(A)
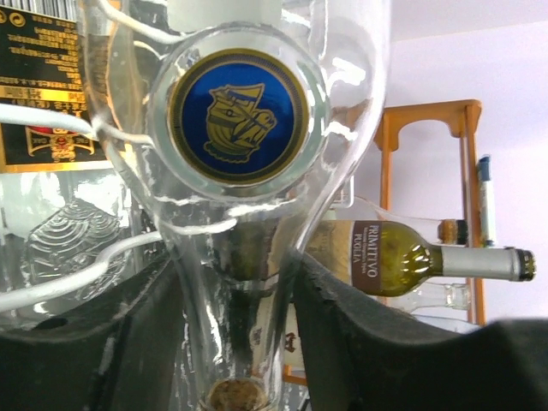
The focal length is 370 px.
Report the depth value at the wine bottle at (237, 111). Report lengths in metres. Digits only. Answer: 0.084
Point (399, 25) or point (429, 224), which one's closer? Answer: point (429, 224)
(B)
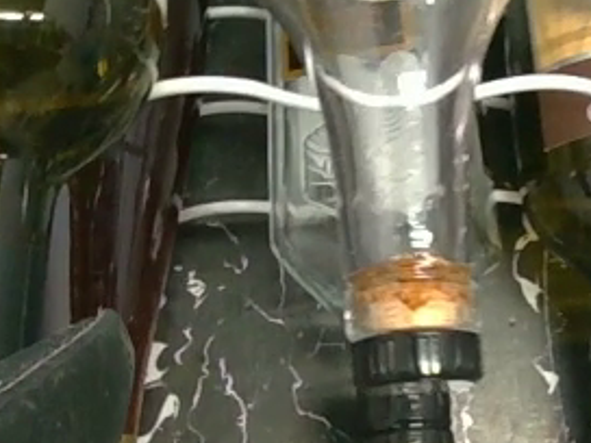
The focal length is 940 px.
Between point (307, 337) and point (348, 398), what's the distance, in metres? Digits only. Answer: 0.027
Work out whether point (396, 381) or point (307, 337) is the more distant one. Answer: point (307, 337)
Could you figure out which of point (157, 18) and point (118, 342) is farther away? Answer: point (157, 18)
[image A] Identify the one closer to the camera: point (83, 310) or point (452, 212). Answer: point (83, 310)
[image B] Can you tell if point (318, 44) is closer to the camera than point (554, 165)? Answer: yep
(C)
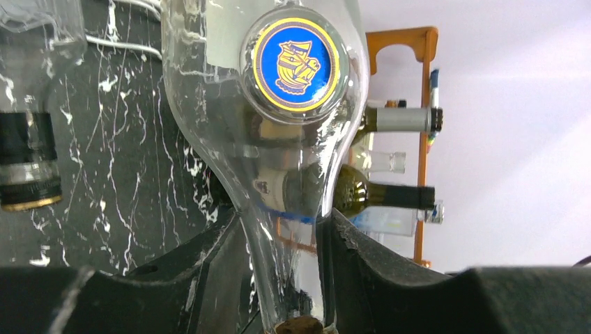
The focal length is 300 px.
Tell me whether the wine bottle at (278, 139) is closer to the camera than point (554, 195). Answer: yep
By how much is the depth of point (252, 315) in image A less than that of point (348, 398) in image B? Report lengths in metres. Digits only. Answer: 0.226
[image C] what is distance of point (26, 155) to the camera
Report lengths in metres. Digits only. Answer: 0.165
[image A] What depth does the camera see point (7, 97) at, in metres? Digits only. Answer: 0.121
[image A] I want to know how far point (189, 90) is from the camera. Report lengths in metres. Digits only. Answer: 0.083
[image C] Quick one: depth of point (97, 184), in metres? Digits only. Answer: 0.270
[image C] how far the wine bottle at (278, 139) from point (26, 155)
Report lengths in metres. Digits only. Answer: 0.154
